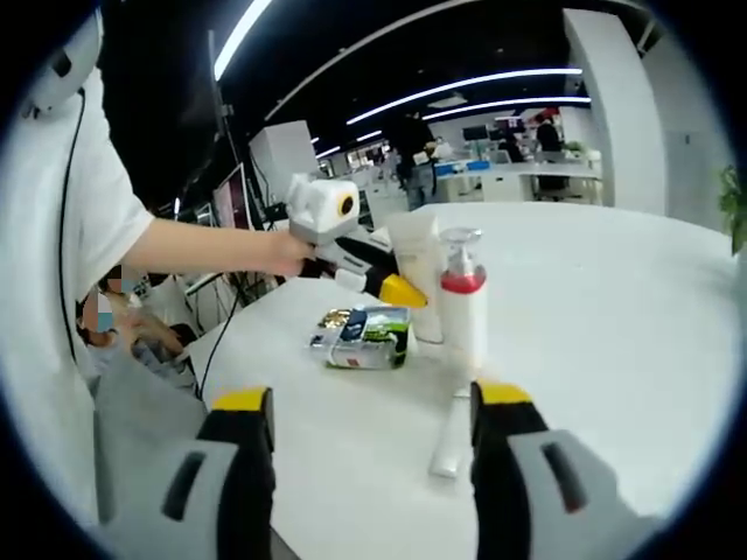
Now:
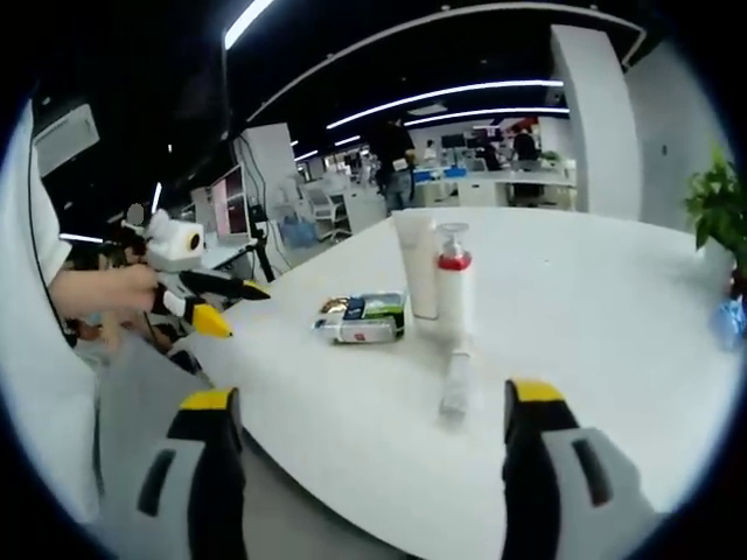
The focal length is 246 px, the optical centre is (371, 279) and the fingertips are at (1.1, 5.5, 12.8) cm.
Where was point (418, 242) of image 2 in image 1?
[419, 252]
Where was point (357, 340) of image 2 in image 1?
[351, 365]
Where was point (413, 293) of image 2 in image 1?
[416, 311]
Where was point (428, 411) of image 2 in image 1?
[424, 462]
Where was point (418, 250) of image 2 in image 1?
[420, 261]
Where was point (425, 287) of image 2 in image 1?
[429, 305]
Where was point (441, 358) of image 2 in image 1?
[445, 394]
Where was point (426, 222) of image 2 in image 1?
[427, 228]
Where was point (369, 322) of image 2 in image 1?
[364, 345]
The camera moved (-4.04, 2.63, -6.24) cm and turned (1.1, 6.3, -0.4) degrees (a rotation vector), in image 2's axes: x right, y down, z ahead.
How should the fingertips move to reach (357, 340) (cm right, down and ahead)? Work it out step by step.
In image 1: (351, 365)
Lens distortion: small
With the camera's turn undone = (351, 365) rotated by (-1.1, -6.3, 0.4) degrees = (323, 371)
Shift in x = 323 − 357 = -34 px
Pixels from centre = 323 − 371 = -48 px
Depth = (focal length × move right − pixels from centre × move ahead) ÷ shift = (246 × (-4.04) − (-48) × (-6.24)) ÷ (-34) = (-993.84 − 299.52) ÷ (-34) = -1293.36 ÷ (-34) = 38.0 cm
Right of the camera ≈ -2.1 cm
Down from the camera ≈ 9.6 cm
Offset = (right, down, depth) − fingertips = (-2.1, 9.6, 38.0) − (1.1, 5.5, 12.8) = (-3.2, 4.1, 25.2) cm
Between the fingers? no
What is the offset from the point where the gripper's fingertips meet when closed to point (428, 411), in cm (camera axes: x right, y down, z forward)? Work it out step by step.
In image 1: (424, 462)
Lens distortion: too large to triangulate
Depth by eye ≈ 23.8 cm
Right of the camera ≈ 6.4 cm
Down from the camera ≈ 14.6 cm
Offset = (right, down, depth) − fingertips = (6.4, 14.6, 23.8) − (1.1, 5.5, 12.8) = (5.3, 9.1, 11.0) cm
Between the fingers? no
